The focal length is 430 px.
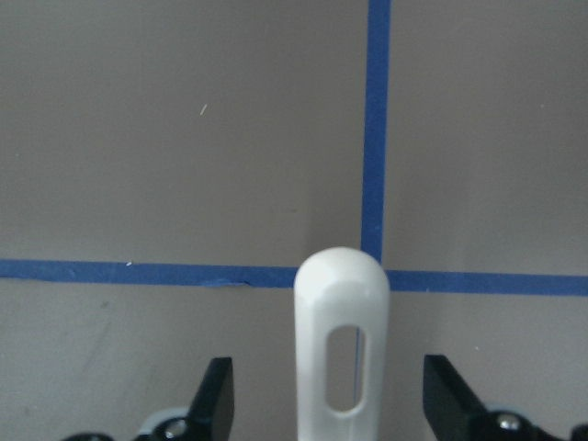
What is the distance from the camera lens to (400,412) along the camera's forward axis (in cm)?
20.2

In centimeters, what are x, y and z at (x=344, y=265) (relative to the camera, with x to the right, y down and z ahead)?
(2.2, 2.0, 19.2)

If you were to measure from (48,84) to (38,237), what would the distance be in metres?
0.068

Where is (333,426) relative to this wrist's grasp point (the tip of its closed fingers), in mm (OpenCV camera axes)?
(6, 38, 40)

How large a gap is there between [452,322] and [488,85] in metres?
0.109

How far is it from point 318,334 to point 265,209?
6.2cm

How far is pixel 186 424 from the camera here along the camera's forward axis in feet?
0.353

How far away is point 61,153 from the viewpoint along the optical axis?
188 millimetres

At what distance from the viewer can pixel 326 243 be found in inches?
7.63

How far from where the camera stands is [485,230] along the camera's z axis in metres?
0.195

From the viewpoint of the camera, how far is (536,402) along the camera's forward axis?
0.668 feet

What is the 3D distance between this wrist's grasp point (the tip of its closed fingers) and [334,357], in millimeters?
39

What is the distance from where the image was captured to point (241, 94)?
187 millimetres

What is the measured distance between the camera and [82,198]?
190mm

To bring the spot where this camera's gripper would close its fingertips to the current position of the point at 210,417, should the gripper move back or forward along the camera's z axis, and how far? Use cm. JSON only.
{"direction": "back", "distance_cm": 4.7}

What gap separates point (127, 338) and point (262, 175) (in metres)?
0.097

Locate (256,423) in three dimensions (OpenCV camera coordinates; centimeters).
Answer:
(-1.8, 9.5, 20.1)

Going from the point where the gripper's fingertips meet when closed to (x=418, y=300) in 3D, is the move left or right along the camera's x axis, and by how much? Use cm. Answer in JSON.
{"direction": "right", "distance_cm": 4.5}

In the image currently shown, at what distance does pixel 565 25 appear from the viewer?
0.618 ft

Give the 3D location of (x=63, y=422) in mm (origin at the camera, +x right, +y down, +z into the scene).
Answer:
(-108, 94, 198)

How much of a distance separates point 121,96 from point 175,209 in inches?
2.13

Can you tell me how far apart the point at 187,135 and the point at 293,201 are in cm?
5.5
